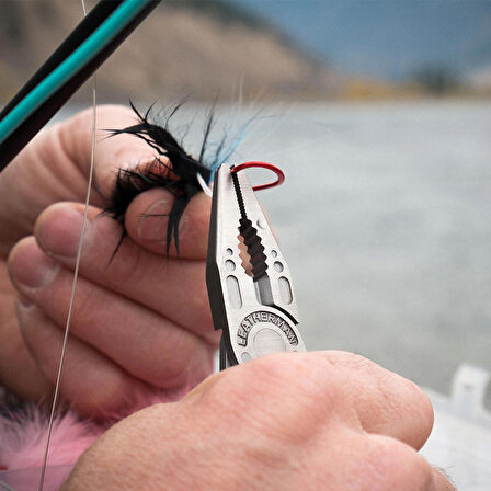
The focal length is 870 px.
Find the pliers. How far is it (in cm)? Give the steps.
Location: (248, 276)
Edges: (226, 164), (261, 355)
Size in the image = sqrt((261 - 226)^2 + (355 - 164)^2) = 194 px
Physical size ≈ 4.6 cm
Distance from the camera = focal length * physical size / size in the image = 870 * 4.6 / 194 = 20.6 cm
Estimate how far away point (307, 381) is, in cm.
16.8
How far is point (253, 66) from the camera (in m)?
0.253
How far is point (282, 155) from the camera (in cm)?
26.1
